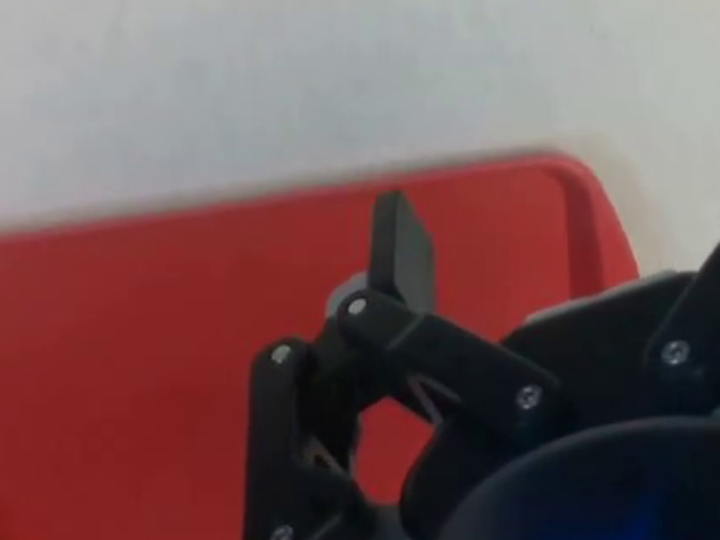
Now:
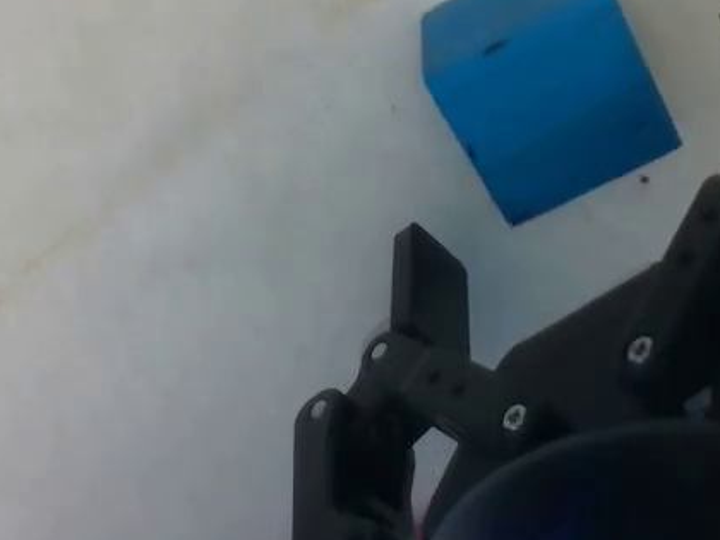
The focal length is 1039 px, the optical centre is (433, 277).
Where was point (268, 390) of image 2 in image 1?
[321, 7]
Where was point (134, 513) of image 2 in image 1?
[158, 106]
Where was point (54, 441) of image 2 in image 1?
[111, 10]
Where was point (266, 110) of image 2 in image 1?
out of view
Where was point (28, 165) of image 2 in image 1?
out of view
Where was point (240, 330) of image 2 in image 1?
out of view
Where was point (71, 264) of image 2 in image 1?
out of view
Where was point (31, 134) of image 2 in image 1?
out of view
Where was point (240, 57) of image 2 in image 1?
out of view
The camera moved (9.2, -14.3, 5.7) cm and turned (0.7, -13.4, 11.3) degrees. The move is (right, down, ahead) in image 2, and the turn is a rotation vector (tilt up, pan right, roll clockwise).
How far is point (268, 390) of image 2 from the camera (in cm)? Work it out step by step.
Same point in image 1: (321, 7)
Lens distortion: small
Corrected for the turn = (321, 7) rotated by (-0.7, 13.4, -11.3) degrees = (514, 25)
Disparity in y = 25 - 390 = -365 px
Pixels from centre = 25 - 277 = -252 px
Depth = (focal length * move down - pixels from centre * move ahead) / disparity = (1039 * (-14.3) - (-252) * 5.7) / (-365) = (-14857.7 - (-1436.4)) / (-365) = -13421.3 / (-365) = 36.8 cm
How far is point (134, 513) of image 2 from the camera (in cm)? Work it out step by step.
Same point in image 1: (158, 106)
Lens distortion: small
Corrected for the turn = (158, 106) rotated by (-0.7, 13.4, -11.3) degrees = (380, 157)
Disparity in y = 157 - 513 = -356 px
Pixels from centre = 157 - 277 = -120 px
Depth = (focal length * move down - pixels from centre * move ahead) / disparity = (1039 * (-14.3) - (-120) * 5.7) / (-356) = (-14857.7 - (-684)) / (-356) = -14173.7 / (-356) = 39.8 cm
